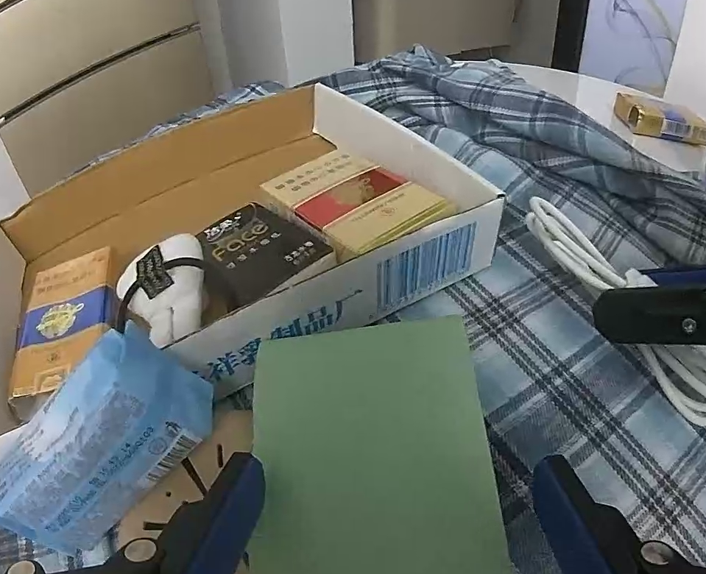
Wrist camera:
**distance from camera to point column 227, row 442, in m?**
0.14 metres

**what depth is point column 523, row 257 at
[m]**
0.21 metres

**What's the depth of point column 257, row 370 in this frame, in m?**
0.14 metres

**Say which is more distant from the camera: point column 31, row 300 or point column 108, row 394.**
point column 31, row 300

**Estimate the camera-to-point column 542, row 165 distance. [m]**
0.26 metres

